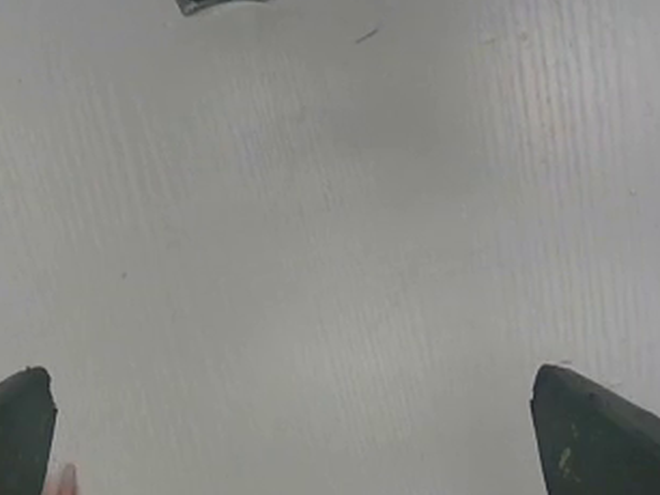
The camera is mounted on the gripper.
Give me the depth of the surface at (351, 465).
Answer:
16.7 inches.
Give the 3D distance separating the surface at (278, 106) and the surface at (407, 306).
Answer:
4.3 inches.
i need the depth for the surface at (48, 46)
Answer:
14.8 inches.
